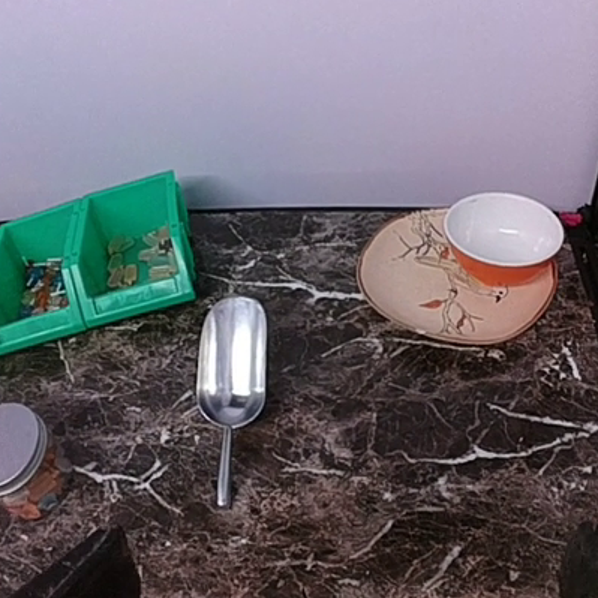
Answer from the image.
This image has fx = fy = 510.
- Estimate the left/right move needed to align the gripper with the metal scoop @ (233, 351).
[A] 9 cm right
[B] 9 cm left
- [B] 9 cm left
- Determine whether the round jar is within 19 cm of the end-effector fingertips.
[A] Yes
[B] No
- [B] No
- What distance along the pointing axis separates the jaws from the metal scoop?
[A] 46 cm
[B] 29 cm
[C] 18 cm
[D] 72 cm
- [B] 29 cm
